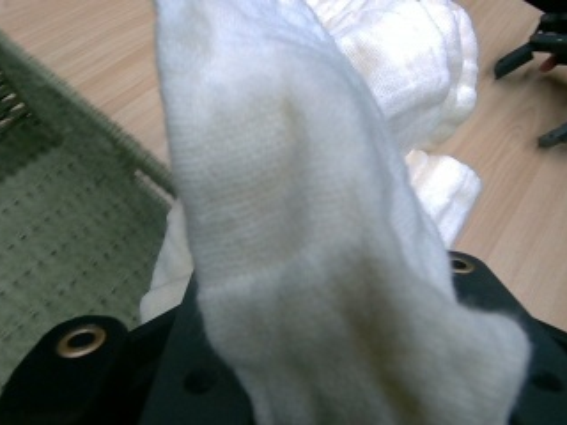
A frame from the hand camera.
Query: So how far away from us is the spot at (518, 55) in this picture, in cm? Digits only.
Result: 40.3
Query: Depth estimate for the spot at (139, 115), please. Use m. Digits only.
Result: 0.342
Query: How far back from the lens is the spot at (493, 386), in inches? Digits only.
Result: 2.1
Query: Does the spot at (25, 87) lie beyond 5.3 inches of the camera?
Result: yes
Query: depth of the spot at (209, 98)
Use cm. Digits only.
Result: 6.8
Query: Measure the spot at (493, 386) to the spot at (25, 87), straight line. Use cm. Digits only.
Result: 29.5
